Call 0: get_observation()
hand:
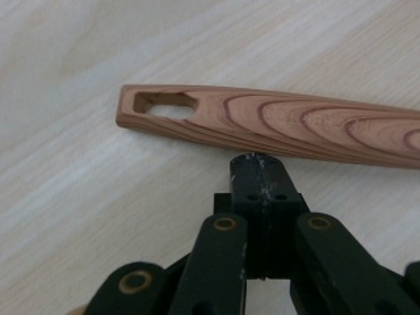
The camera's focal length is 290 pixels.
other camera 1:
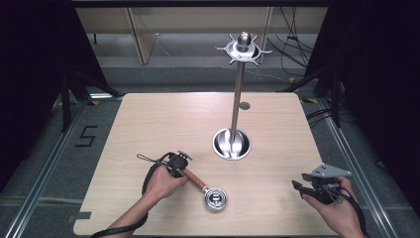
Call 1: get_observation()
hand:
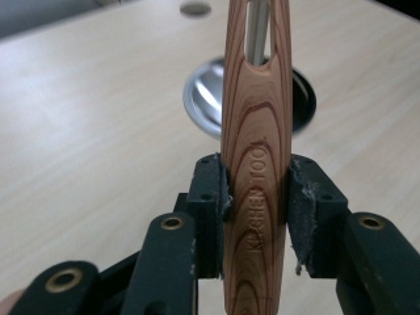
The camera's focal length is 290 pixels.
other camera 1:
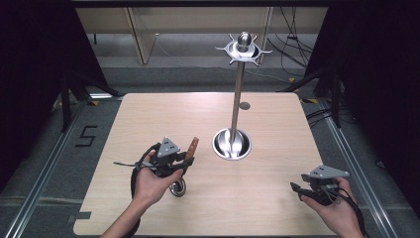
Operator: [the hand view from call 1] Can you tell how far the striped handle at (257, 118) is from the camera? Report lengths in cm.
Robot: 9.0
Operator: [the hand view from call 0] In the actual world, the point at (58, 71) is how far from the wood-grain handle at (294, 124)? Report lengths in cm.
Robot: 9.7
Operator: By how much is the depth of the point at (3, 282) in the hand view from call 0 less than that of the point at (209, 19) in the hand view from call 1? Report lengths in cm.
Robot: 28.0
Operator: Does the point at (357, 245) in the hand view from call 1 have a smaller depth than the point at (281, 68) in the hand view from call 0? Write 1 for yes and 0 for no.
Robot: 1
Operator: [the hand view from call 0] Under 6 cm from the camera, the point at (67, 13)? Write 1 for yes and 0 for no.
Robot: 0
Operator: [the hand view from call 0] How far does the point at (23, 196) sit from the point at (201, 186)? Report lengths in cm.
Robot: 7.0
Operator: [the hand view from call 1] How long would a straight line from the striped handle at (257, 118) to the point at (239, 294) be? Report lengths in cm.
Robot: 6.5
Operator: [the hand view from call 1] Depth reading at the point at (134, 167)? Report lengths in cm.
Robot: 25.7
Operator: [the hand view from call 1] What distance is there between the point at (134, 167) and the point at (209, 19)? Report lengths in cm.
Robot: 25.4
